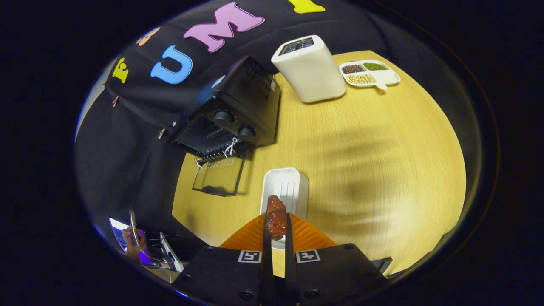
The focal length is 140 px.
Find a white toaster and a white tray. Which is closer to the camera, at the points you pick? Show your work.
White toaster: pixel (303, 60), depth ≈ 18.9 cm
White tray: pixel (286, 182), depth ≈ 26.5 cm
Compare the depths: 18.9 < 26.5
Closer to the camera: white toaster
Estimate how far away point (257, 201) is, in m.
0.297
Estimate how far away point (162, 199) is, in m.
0.832
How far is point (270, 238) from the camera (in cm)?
8.7
